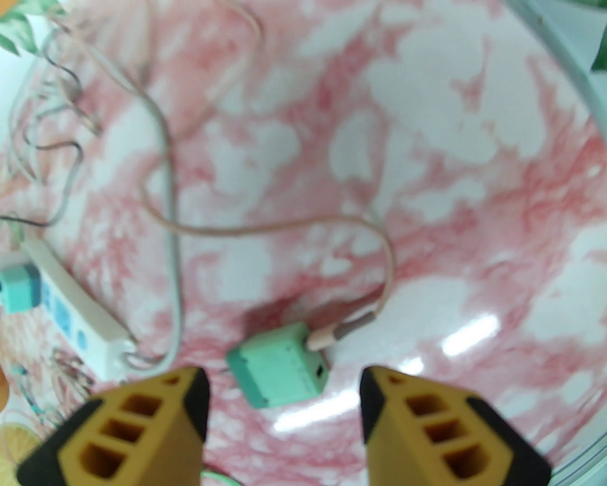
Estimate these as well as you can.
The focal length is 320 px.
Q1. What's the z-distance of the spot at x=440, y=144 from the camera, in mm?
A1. About 140mm

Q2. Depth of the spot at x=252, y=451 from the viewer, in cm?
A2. About 19.7cm

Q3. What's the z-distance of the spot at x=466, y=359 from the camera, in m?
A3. About 0.142m

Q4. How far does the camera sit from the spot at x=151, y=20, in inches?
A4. About 7.8in

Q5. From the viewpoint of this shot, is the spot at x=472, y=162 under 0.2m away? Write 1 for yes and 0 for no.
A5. 1

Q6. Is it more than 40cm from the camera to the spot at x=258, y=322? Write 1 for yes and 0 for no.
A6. 0

